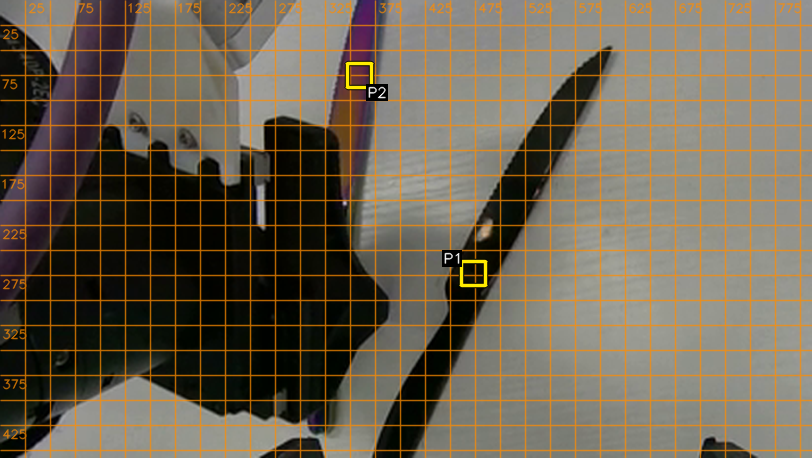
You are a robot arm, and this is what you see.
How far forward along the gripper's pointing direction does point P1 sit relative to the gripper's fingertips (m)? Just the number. 0.152
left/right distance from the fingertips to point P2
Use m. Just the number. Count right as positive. -0.067
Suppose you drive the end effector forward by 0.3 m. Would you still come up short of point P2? No
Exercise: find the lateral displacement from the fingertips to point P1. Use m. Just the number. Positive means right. -0.014
